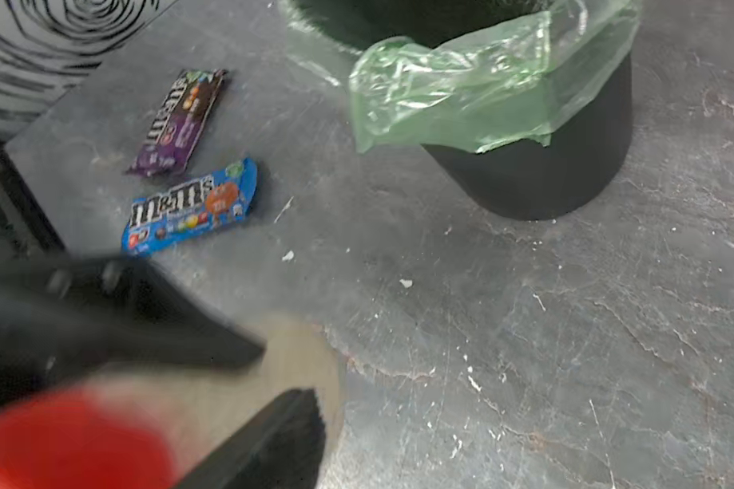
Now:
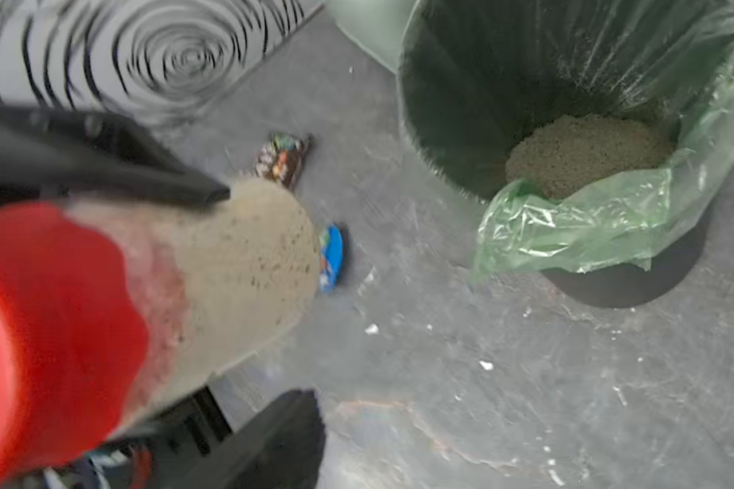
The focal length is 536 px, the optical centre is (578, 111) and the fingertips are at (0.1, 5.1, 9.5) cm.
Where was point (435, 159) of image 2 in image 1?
[327, 37]
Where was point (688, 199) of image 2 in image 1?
[569, 43]
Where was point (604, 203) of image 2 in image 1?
[482, 46]
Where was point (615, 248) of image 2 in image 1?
[509, 115]
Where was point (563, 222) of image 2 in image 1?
[440, 67]
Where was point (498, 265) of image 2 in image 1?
[379, 123]
